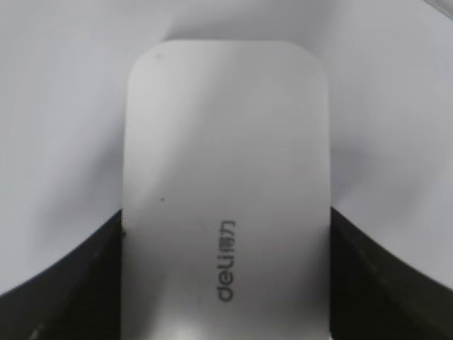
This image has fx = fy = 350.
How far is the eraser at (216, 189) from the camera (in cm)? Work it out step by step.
Physical size ~ 6.1 cm
Edges: (123, 189), (330, 190)
Size in the image = sqrt((330 - 123)**2 + (190 - 189)**2) = 207 px
Depth = focal length * physical size / size in the image = 350 * 6.1 / 207 = 10.3 cm
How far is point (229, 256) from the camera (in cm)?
10.0
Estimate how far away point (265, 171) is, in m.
0.103
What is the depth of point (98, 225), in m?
0.140
